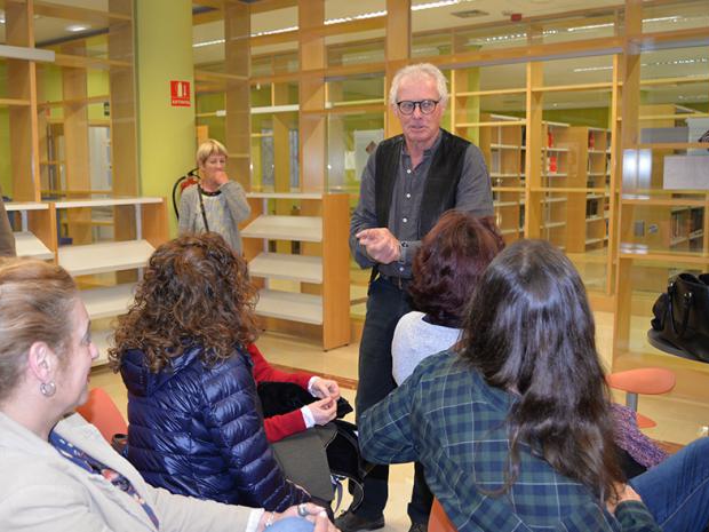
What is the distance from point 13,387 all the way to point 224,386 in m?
0.63

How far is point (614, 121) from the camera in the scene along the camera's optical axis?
7.98m

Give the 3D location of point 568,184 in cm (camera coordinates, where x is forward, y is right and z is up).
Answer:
(1057, 321, 122)

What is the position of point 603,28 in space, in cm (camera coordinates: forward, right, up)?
(547, 192, 184)

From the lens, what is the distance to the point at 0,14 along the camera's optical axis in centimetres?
855

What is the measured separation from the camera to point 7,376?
3.53 ft

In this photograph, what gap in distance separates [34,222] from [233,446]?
3.74 metres

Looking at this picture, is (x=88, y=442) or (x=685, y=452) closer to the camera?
(x=88, y=442)

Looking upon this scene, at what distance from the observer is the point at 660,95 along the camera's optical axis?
4.84 m

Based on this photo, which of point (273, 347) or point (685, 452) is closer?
point (685, 452)

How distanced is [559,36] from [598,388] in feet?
16.1

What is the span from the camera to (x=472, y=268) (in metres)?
1.85

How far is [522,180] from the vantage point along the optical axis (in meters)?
9.80

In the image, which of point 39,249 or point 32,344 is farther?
point 39,249

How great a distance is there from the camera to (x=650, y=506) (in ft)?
5.38

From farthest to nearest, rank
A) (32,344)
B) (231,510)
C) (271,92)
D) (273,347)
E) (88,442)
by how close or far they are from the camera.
1. (271,92)
2. (273,347)
3. (231,510)
4. (88,442)
5. (32,344)

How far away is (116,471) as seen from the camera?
132 centimetres

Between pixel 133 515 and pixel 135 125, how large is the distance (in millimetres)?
4939

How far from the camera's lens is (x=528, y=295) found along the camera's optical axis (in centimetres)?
120

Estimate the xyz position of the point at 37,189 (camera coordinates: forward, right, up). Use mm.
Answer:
(5072, -2301, 556)

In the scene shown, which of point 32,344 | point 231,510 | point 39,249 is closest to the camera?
point 32,344

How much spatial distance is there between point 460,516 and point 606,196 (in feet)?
37.8

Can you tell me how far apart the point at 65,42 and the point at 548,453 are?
10.1m
